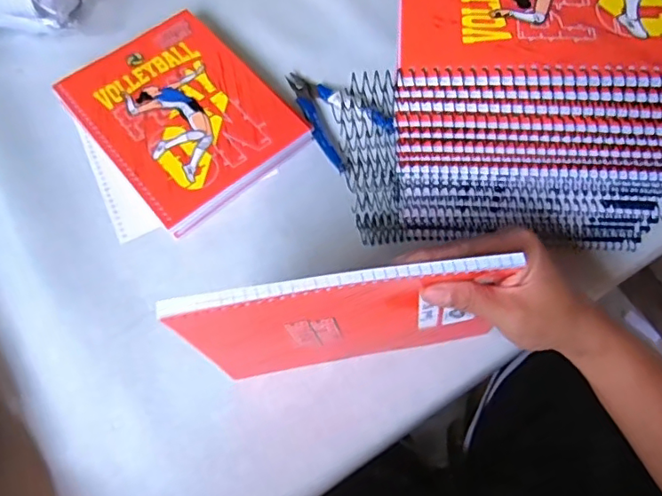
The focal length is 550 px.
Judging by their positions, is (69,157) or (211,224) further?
(69,157)

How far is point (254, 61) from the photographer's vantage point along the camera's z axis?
552 millimetres

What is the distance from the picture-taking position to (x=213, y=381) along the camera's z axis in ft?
1.398

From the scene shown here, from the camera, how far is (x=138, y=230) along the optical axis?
1.609 feet

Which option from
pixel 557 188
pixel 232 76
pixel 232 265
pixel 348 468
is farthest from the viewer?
pixel 232 76

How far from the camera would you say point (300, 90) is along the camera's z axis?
52.1cm

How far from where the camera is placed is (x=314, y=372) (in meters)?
0.420

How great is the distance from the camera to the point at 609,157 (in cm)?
31.8

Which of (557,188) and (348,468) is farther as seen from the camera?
(348,468)

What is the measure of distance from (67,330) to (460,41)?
0.362 m

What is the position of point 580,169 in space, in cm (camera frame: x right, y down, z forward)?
(16.1, -5.0, 33.4)

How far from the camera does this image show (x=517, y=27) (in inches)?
11.24

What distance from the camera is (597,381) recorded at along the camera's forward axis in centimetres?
33.7

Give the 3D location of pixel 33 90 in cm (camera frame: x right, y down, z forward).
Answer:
(-28.4, -15.4, 56.2)

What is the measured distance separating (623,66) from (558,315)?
0.472 feet

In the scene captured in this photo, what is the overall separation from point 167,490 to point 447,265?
0.260 m

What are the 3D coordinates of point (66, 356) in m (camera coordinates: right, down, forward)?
(-0.196, 0.081, 0.441)

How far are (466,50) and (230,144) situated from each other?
0.259 metres

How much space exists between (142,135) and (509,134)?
329 mm

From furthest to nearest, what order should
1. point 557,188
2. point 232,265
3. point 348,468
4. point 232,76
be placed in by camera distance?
1. point 232,76
2. point 232,265
3. point 348,468
4. point 557,188

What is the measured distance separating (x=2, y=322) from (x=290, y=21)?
378mm

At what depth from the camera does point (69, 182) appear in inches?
20.22
